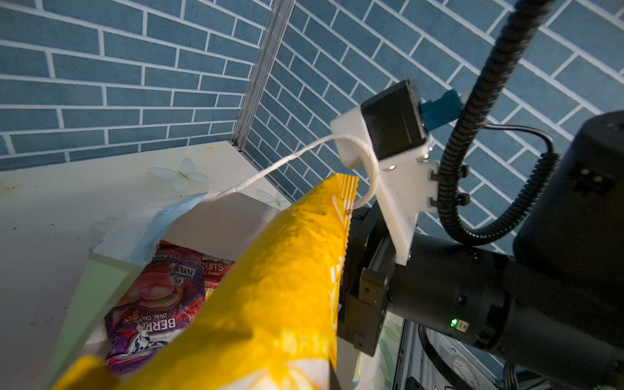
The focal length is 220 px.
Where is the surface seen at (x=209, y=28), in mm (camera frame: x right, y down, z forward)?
(-189, -344, 437)

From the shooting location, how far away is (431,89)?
44.7 cm

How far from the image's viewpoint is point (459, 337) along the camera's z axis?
0.395 feet

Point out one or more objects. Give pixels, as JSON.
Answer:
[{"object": "paper bag", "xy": [216, 221]}, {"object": "purple packet", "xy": [158, 297]}, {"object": "yellow packet", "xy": [270, 287]}]

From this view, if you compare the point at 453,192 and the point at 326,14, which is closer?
the point at 453,192

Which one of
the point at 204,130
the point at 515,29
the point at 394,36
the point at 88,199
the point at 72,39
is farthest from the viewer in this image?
the point at 204,130

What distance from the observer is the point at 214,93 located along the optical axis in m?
0.550

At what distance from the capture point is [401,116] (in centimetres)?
10.5

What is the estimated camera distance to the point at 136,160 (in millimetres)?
457

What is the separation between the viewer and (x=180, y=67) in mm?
442

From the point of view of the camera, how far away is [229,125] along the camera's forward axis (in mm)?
670

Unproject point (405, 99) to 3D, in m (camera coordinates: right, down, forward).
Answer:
(0.048, -0.049, 0.102)

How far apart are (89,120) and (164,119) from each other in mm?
133

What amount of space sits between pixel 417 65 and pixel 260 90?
0.409 meters

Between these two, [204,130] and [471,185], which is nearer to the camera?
[471,185]

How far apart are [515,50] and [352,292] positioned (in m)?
0.117

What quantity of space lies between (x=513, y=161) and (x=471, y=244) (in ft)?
1.414

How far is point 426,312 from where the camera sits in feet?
0.404
